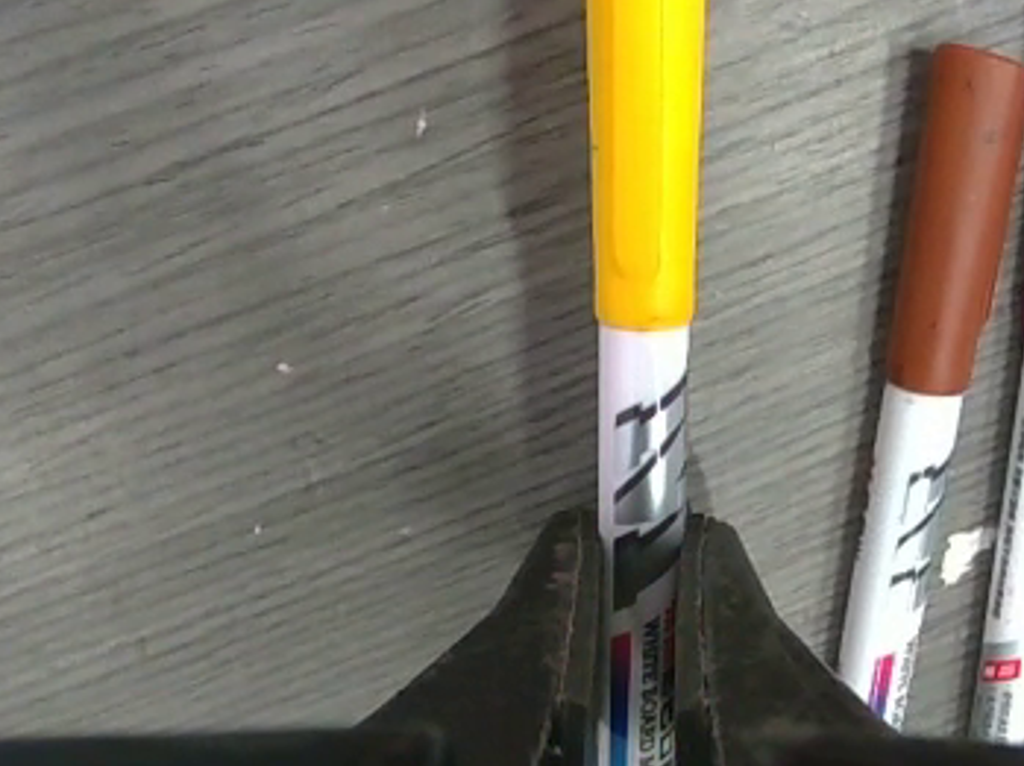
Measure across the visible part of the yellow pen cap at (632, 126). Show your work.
Real span: about 1.1 cm
Edges: (591, 126), (699, 126)
Span in the image = 699 - 591 = 108 px
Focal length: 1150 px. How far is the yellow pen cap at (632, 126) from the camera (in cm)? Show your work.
Depth = focal length * real span / span in the image = 1150 * 1.1 / 108 = 11.7 cm
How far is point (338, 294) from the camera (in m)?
0.135
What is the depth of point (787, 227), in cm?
14.3
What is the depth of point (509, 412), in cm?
14.4
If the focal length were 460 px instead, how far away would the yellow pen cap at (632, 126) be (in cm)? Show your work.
Depth = focal length * real span / span in the image = 460 * 1.1 / 108 = 4.7 cm
